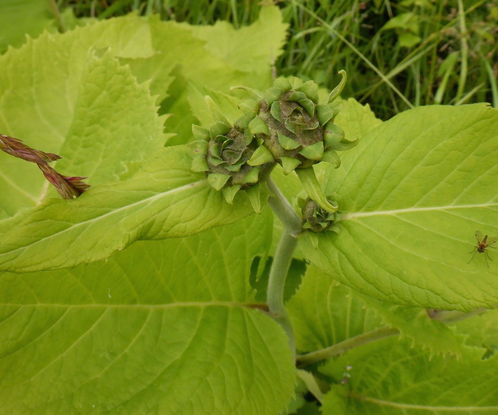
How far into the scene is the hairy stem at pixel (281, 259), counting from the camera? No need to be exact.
10 inches
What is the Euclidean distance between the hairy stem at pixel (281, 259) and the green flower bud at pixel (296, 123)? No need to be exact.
3 inches
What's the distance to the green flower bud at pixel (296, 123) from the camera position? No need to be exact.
8 inches
